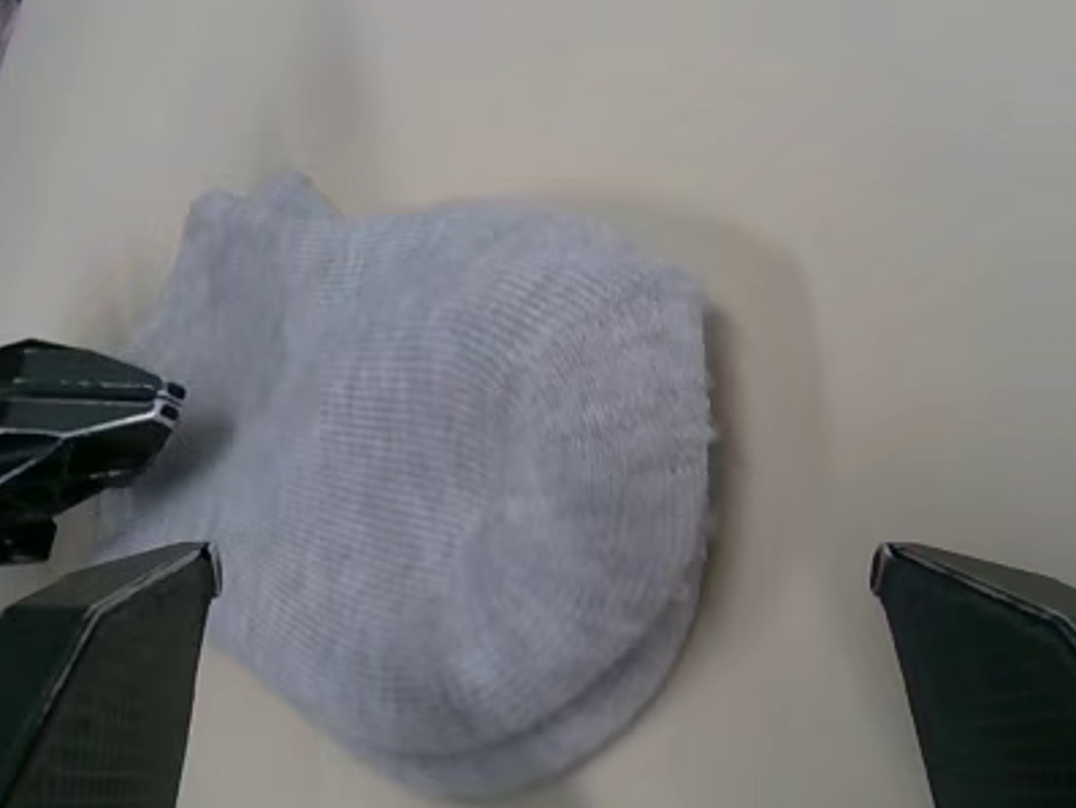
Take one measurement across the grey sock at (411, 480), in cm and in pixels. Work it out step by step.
Physical size ≈ 8.6 cm
Opposite edges: (369, 761), (454, 206)
Size in pixels = √((454 - 369)² + (761 - 206)²) = 561 px
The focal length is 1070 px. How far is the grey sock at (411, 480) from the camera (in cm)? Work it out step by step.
Depth = focal length · physical size / size in pixels = 1070 · 8.6 / 561 = 16.4 cm
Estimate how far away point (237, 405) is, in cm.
22.7
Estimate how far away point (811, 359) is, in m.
0.11
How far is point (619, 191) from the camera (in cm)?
14.0
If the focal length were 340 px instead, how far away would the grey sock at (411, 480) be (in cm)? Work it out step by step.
Depth = focal length · physical size / size in pixels = 340 · 8.6 / 561 = 5.2 cm
